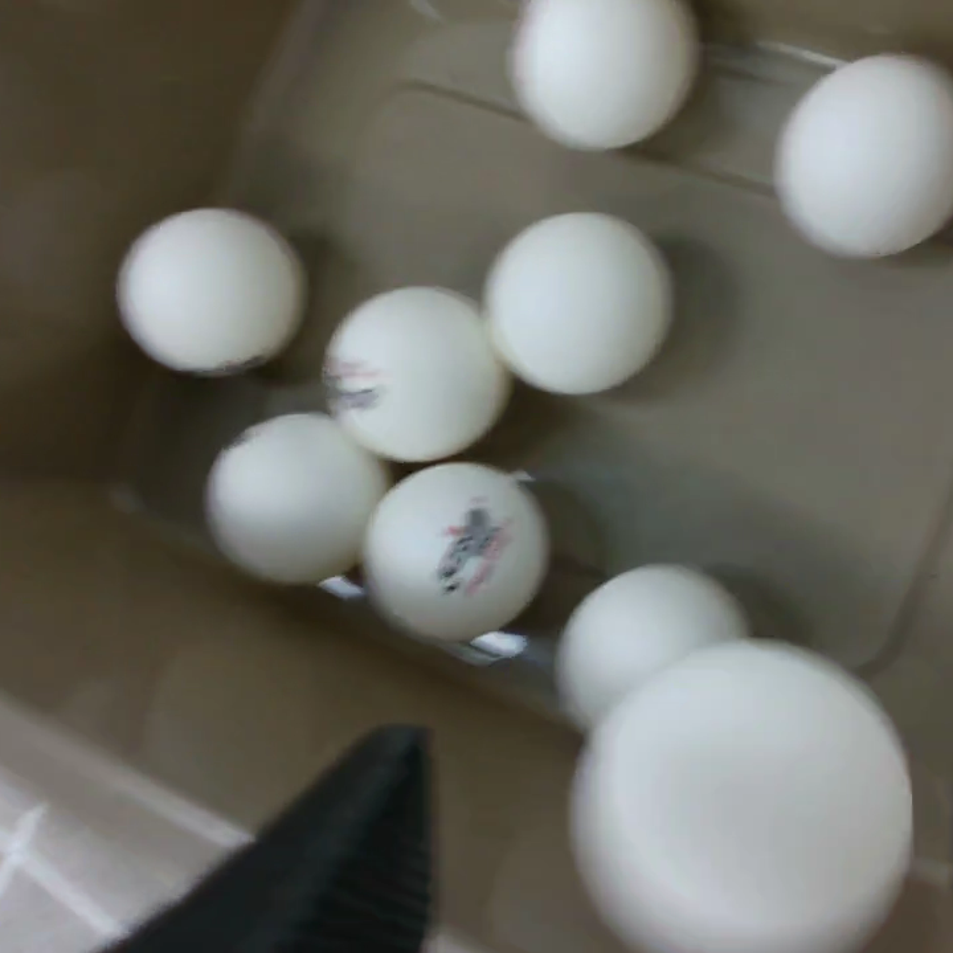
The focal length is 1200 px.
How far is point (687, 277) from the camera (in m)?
0.291
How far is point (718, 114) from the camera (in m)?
0.292
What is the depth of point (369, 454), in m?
0.274
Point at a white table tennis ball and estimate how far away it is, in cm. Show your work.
Position in the image: (211, 269)
Endpoints: (211, 208), (211, 373)
Size in pixels = 373 - 208 = 165 px
Actual size ≈ 3.8 cm
Depth = focal length · actual size / size in pixels = 1200 · 3.8 / 165 = 27.6 cm
